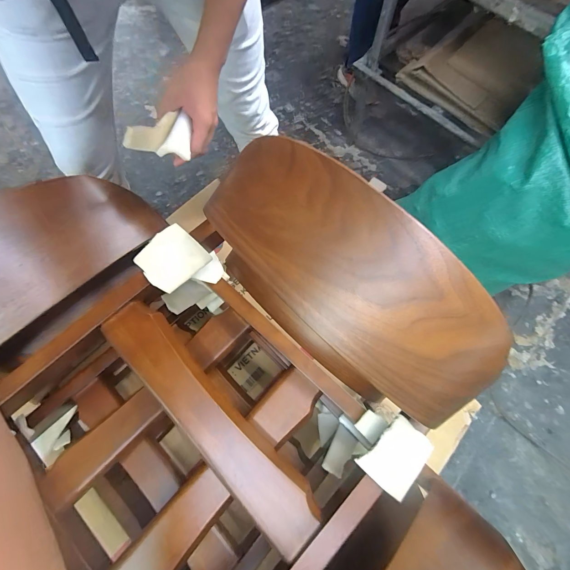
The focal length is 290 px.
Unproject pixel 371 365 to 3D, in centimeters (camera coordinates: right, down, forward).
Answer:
(9.9, 9.2, 32.5)

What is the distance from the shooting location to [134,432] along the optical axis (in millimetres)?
532

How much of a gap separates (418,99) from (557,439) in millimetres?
1160

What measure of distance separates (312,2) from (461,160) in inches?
68.93

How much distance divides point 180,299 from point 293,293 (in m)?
0.375

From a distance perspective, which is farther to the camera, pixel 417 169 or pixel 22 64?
pixel 417 169

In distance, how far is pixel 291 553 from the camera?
1.257ft

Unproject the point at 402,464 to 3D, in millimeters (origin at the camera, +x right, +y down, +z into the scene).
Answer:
(166, 253, 402)

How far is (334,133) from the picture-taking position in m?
1.327

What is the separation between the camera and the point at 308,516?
39.7 centimetres

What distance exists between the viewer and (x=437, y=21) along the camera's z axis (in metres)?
1.007

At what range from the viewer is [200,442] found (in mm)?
433

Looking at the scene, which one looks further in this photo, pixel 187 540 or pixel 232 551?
pixel 232 551

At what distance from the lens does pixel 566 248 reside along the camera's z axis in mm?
581

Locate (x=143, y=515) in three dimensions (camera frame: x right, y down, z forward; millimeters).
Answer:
(-311, 506, 624)

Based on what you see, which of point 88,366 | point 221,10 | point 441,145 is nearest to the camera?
point 221,10

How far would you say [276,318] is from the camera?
22.49 inches

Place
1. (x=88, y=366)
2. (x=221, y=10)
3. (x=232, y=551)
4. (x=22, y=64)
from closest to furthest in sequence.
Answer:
(x=221, y=10) → (x=22, y=64) → (x=232, y=551) → (x=88, y=366)

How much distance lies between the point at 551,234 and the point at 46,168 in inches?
65.20

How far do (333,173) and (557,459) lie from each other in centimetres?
112.7

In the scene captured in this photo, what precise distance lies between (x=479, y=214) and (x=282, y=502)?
683 mm

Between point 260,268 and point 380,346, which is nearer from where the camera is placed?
point 380,346

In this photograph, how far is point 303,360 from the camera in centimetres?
51.8
